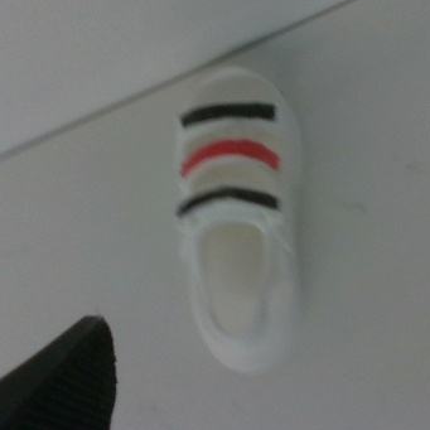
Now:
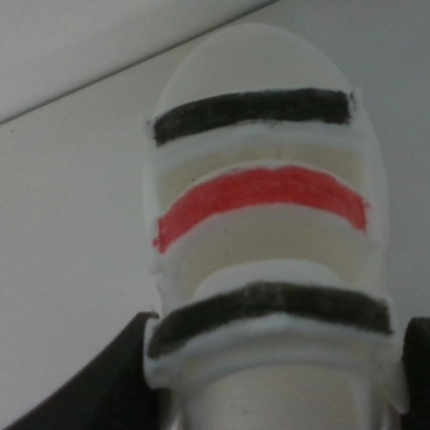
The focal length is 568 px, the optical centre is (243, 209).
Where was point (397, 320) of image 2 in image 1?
[316, 229]
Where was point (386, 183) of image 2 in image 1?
[314, 159]
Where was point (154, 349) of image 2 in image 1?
on the gripper
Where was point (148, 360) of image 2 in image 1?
on the gripper
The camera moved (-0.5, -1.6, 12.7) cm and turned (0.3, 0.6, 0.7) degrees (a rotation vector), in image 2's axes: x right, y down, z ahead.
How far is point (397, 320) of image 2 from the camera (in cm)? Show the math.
Match in image 1: (316, 229)
Lens distortion: small
With the camera's turn undone = (316, 229) rotated by (-0.3, -0.6, -0.7) degrees = (310, 231)
Shift in y = 231 - 320 = -89 px
Pixels from centre = 231 - 209 = 22 px
Depth = (focal length * move down - pixels from centre * move ahead) / shift = (568 * (-1.6) - 22 * 12.7) / (-89) = (-908.8 - 279.4) / (-89) = -1188.2 / (-89) = 13.4 cm
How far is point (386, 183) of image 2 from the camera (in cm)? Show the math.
Match in image 1: (314, 159)
Lens distortion: small
With the camera's turn undone = (314, 159) rotated by (-0.3, -0.6, -0.7) degrees = (307, 161)
Shift in x = 307 - 386 = -79 px
Pixels from centre = 307 - 243 = 64 px
Depth = (focal length * move right - pixels from centre * move ahead) / shift = (568 * (-0.5) - 64 * 12.7) / (-79) = (-284 - 812.8) / (-79) = -1096.8 / (-79) = 13.9 cm
